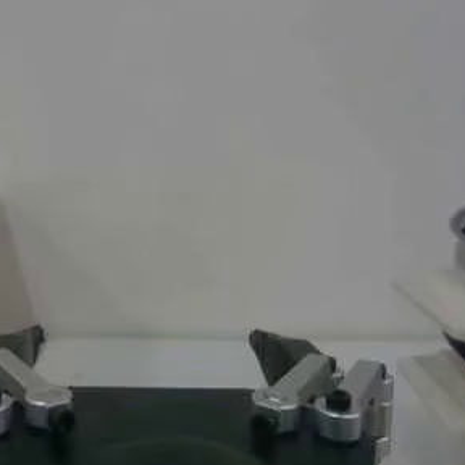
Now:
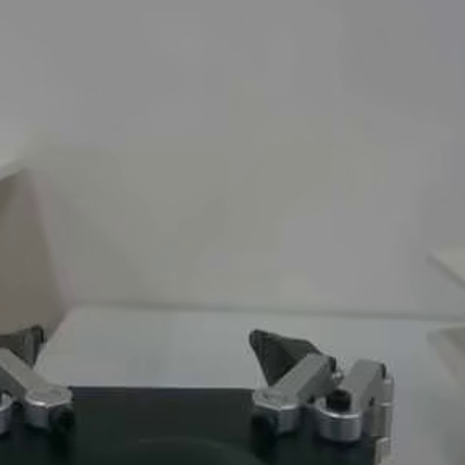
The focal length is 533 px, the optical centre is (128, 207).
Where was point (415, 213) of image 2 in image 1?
[387, 235]
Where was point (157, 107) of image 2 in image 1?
[129, 136]
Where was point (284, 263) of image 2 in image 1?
[261, 288]
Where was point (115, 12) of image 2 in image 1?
[84, 43]
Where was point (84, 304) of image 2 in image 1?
[62, 336]
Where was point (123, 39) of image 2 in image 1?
[93, 70]
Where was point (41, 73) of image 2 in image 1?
[12, 105]
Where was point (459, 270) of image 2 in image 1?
[423, 299]
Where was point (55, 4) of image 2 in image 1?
[25, 37]
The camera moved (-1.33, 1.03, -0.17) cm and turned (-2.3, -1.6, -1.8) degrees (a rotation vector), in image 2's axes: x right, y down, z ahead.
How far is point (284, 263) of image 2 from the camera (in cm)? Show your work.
Match in image 1: (261, 288)
Lens distortion: small
Corrected for the turn = (261, 288) rotated by (2.3, 1.6, 1.8) degrees = (274, 271)
Shift in x = 274 - 284 = -10 px
Pixels from centre = 274 - 128 = 146 px
Depth = (focal length × move right - pixels from centre × move ahead) / shift = (533 × (-1.33) - 146 × (-0.17)) / (-10) = (-708.89 - (-24.82)) / (-10) = -684.07 / (-10) = 68.4 cm
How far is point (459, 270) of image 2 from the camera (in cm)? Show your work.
Match in image 1: (423, 299)
Lens distortion: small
Corrected for the turn = (423, 299) rotated by (2.3, 1.6, 1.8) degrees = (438, 288)
Shift in x = 438 - 459 = -21 px
Pixels from centre = 438 - 128 = 310 px
Depth = (focal length × move right - pixels from centre × move ahead) / shift = (533 × (-1.33) - 310 × (-0.17)) / (-21) = (-708.89 - (-52.7)) / (-21) = -656.19 / (-21) = 31.2 cm
